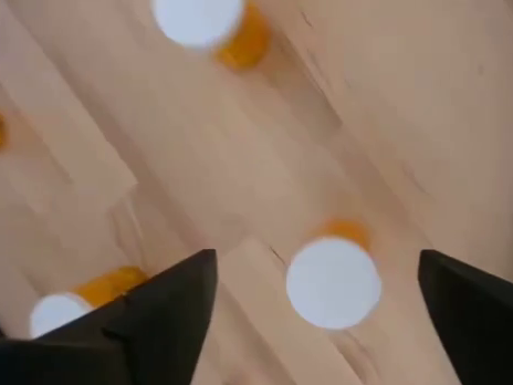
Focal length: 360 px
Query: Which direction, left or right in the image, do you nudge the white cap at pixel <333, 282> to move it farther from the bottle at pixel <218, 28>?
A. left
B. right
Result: B
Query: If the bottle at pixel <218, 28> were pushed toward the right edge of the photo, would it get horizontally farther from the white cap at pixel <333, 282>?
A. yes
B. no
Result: B
